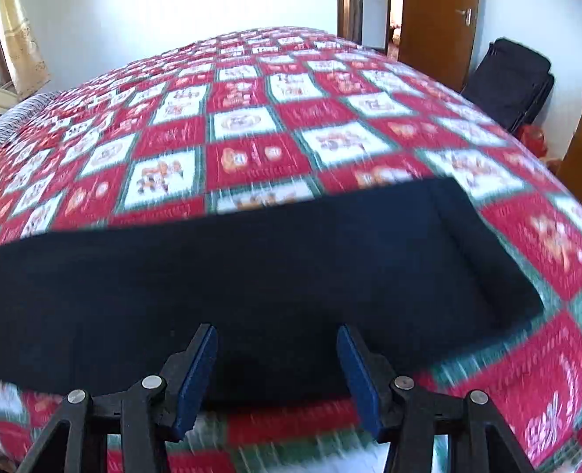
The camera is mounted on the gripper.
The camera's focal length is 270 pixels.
What's the camera's distance to the surface at column 293, row 250?
Options: 15.8 centimeters | 7.9 centimeters
Answer: 15.8 centimeters
What is the distance between the camera and the surface at column 163, row 287?
Options: 28.8 centimeters | 14.8 centimeters
Answer: 14.8 centimeters
does the surface at column 335, row 230 sit further than 9 centimeters away from the lens
Options: Yes | No
Answer: Yes
Of the two, the surface at column 446, row 240 and the surface at column 86, row 240, which is closest to the camera?
Options: the surface at column 446, row 240 | the surface at column 86, row 240
Answer: the surface at column 446, row 240
Relative to the camera, is the surface at column 313, row 366 nearer than the surface at column 246, row 206?
Options: No | Yes
Answer: Yes
What is the true 3D distance from the surface at column 335, row 230 to the surface at column 293, row 250?
Options: 0.9 centimeters | 1.6 centimeters | 5.4 centimeters | 3.0 centimeters
Answer: 3.0 centimeters
What's the spatial distance between the surface at column 446, row 240 and the surface at column 86, row 240?
Options: 27.2 centimeters | 52.5 centimeters
Answer: 27.2 centimeters
